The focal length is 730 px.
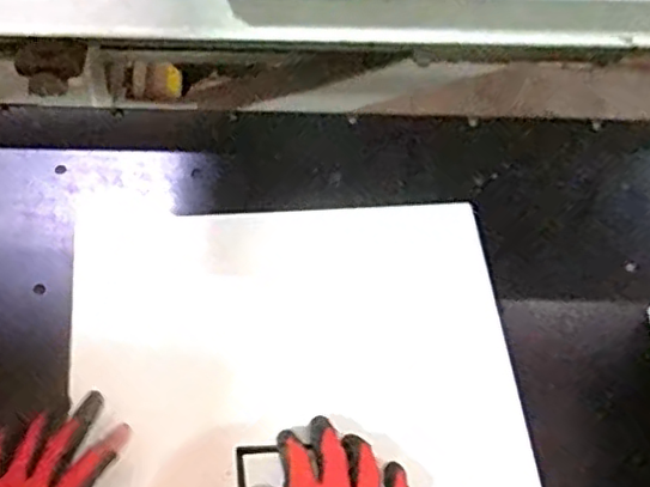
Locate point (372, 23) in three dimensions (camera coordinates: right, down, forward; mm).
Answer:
(38, -207, 740)

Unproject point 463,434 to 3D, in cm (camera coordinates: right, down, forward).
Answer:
(11.1, 16.2, 63.0)

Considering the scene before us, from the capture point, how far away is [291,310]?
663 mm

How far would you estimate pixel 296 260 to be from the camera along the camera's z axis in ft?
2.243

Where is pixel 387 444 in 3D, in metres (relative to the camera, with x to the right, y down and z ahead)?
(0.047, 0.165, 0.600)

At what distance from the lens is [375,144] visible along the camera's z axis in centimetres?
79.8

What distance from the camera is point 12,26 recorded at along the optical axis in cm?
67.5

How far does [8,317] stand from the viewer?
0.631 metres

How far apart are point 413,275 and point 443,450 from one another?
6.31 inches

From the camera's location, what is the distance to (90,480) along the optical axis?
1.654ft

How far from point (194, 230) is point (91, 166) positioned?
0.129m

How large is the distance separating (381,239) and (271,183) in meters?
0.121

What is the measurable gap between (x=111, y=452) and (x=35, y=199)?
0.969 ft

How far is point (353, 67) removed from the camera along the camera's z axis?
1.210 m

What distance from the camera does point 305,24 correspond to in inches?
28.19

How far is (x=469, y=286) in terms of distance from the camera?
27.35 inches
